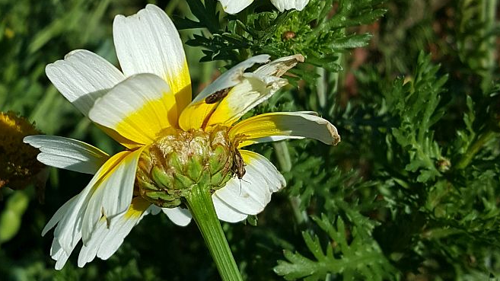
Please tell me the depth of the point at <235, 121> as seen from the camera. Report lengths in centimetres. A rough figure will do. around 20 centimetres
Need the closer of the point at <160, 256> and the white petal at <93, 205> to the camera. the white petal at <93, 205>
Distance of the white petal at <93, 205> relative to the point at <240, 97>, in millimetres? around 31 millimetres
